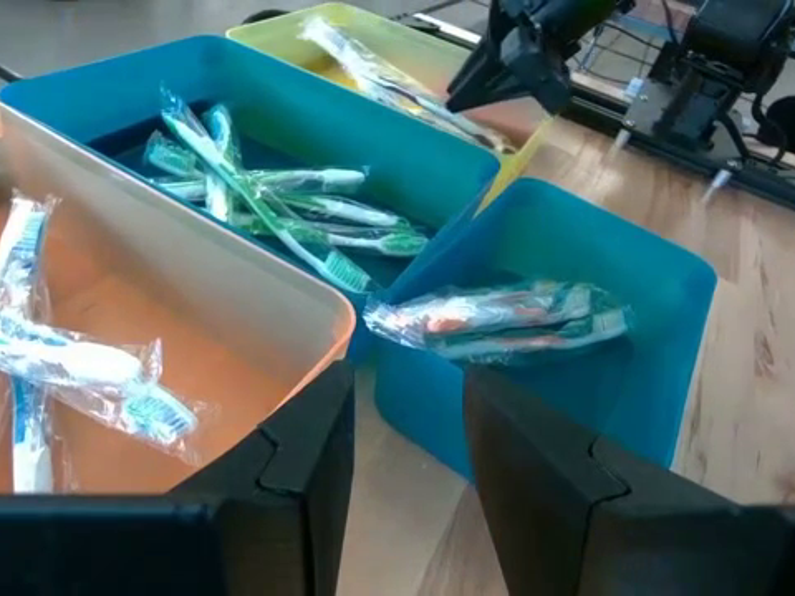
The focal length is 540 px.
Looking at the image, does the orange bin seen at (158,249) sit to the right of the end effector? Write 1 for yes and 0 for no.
0
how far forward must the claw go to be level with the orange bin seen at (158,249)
About 16.8 centimeters
